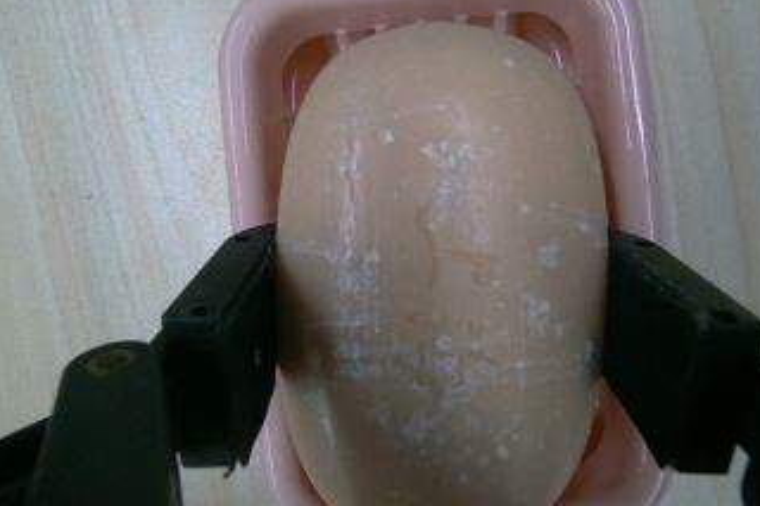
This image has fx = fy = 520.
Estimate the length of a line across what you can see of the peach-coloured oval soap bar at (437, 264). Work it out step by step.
Actual size ≈ 5.1 cm
Edges: (279, 264), (604, 264)
Apparent size = 604 − 279 = 325 px
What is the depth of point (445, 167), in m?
0.07
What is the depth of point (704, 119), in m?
0.13
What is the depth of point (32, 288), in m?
0.14
